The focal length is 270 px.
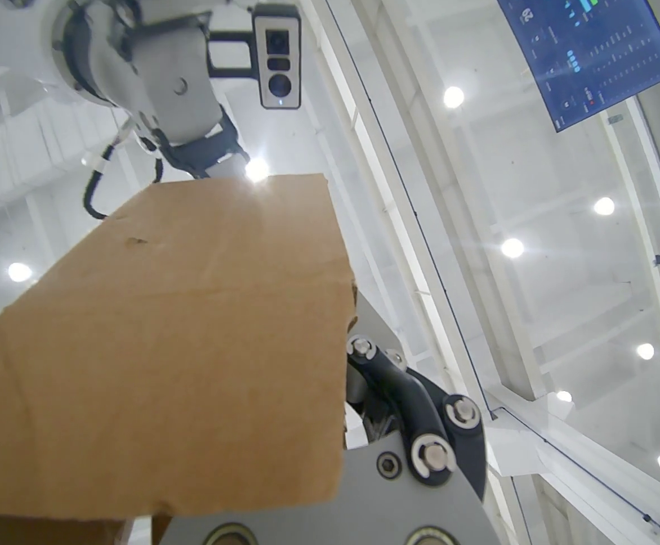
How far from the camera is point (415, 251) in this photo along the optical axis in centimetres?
414.2

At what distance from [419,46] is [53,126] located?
6.445 m

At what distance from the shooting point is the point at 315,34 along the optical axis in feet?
14.344

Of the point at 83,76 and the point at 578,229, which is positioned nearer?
the point at 83,76

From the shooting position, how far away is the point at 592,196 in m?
3.807

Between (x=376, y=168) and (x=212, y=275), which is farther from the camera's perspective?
(x=376, y=168)

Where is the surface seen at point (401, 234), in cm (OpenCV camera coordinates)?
(113.5, -60.9, 429.8)

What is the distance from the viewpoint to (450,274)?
4.453m

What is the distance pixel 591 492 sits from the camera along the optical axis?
267.3cm

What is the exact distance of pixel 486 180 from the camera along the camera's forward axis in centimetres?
425.9

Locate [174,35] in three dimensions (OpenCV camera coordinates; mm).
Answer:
(-73, -111, 119)

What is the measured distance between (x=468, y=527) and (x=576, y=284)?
5.763 m

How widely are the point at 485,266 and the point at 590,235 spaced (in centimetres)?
171.9

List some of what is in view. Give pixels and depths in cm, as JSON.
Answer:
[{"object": "cardboard", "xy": [165, 340], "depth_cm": 5.0}]

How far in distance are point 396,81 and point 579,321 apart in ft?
15.901

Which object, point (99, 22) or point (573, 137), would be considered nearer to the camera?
point (99, 22)

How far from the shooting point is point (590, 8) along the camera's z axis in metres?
1.688

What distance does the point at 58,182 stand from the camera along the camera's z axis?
15.518 feet
